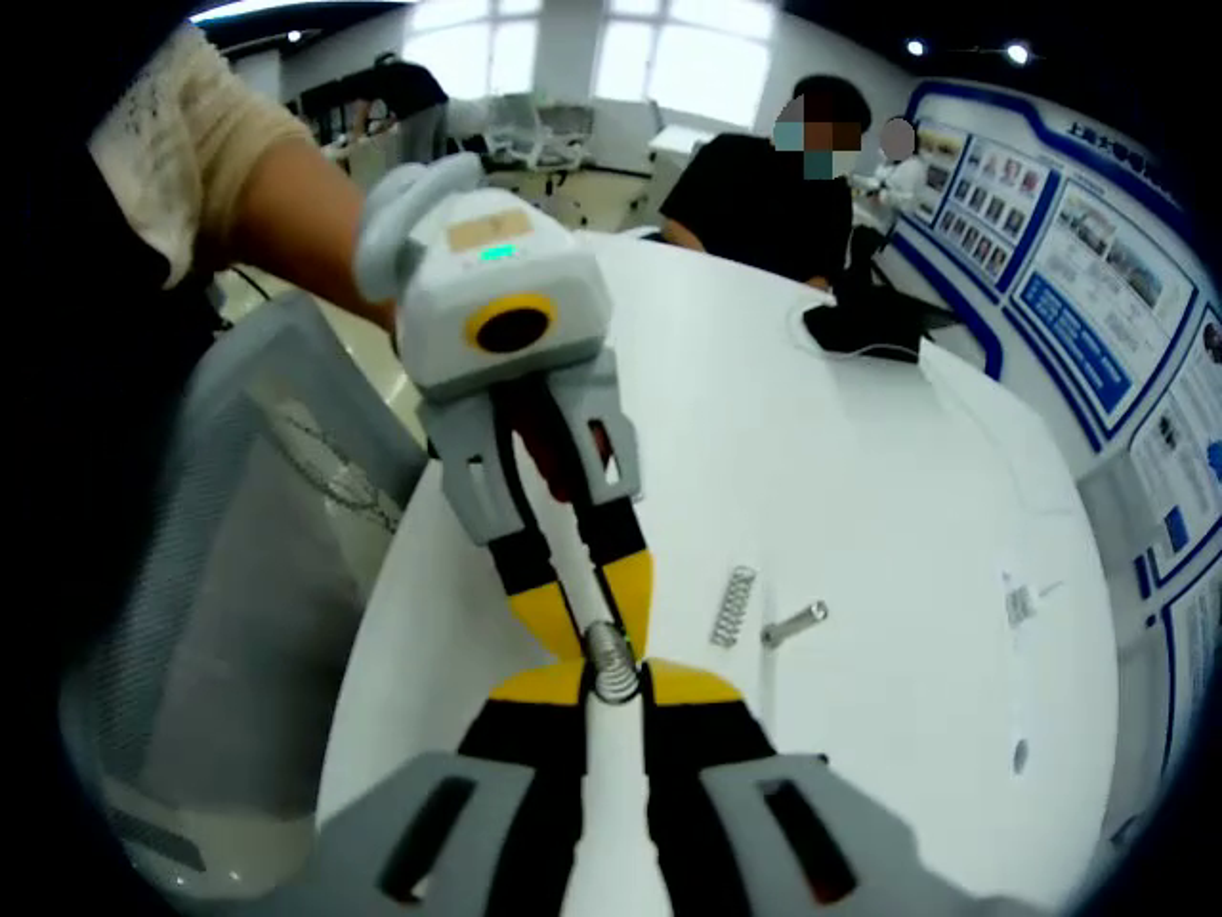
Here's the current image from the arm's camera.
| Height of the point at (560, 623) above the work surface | 8 cm |
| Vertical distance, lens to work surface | 24 cm |
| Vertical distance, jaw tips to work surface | 10 cm |
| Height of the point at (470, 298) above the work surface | 18 cm |
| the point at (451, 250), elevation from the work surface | 19 cm |
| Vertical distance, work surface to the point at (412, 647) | 0 cm |
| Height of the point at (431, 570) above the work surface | 0 cm |
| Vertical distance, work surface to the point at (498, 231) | 19 cm |
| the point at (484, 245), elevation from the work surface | 19 cm |
